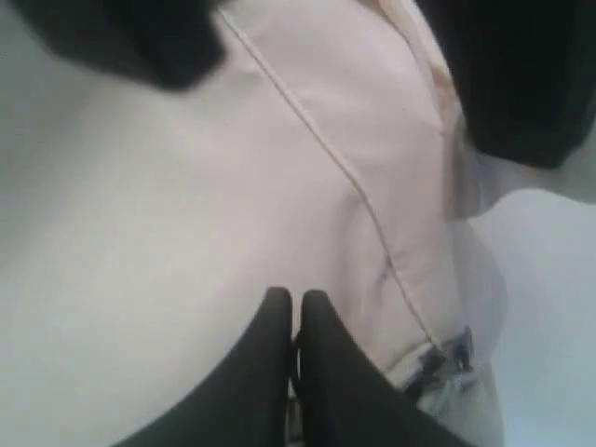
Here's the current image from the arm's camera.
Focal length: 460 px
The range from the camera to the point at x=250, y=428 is 6.2 cm.
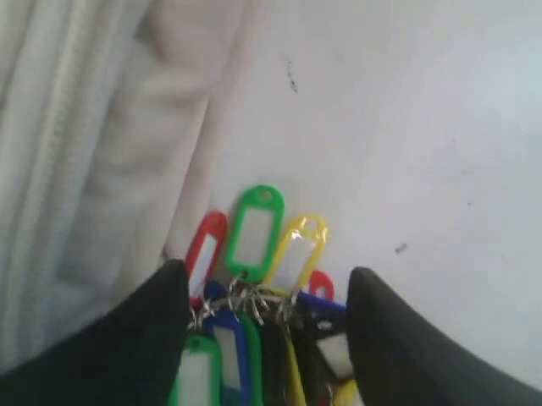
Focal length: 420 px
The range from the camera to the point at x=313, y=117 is 20.8 cm.
